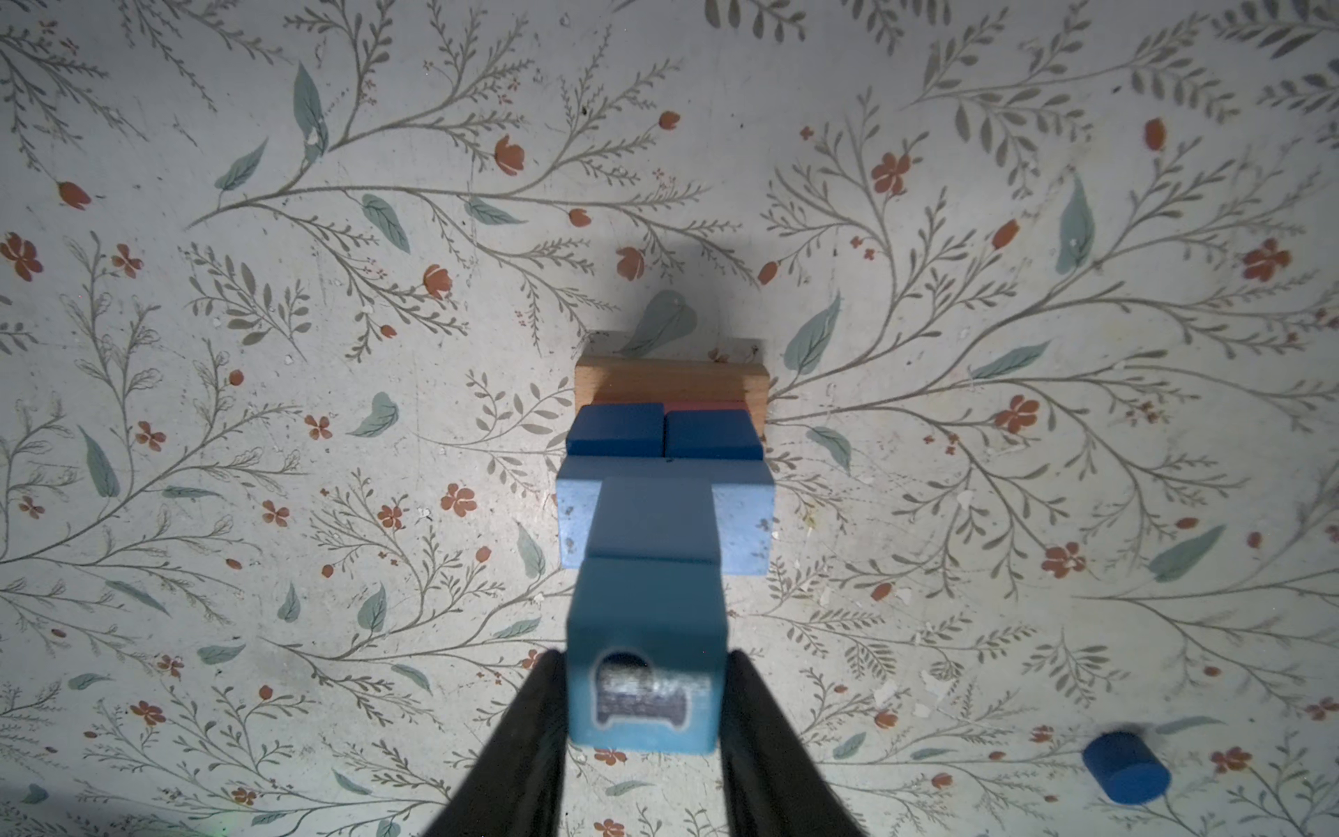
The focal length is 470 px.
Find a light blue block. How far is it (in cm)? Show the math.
Location: (648, 608)
Edge pixels: (567, 651), (725, 659)
Apparent size = √((725 - 567)² + (659 - 651)²) = 158 px
Physical size ≈ 2.8 cm
Distance from the camera = focal length × physical size / apparent size = 470 × 2.8 / 158 = 8.3 cm
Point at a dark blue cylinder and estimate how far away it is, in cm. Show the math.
Location: (1123, 762)
Edge pixels: (1102, 787), (1150, 750)
Apparent size = √((1150 - 1102)² + (787 - 750)²) = 61 px
Physical size ≈ 2.9 cm
Distance from the camera = focal length × physical size / apparent size = 470 × 2.9 / 61 = 22.3 cm
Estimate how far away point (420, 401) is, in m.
0.205
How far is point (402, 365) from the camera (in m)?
0.200
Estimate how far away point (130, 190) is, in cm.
18.2
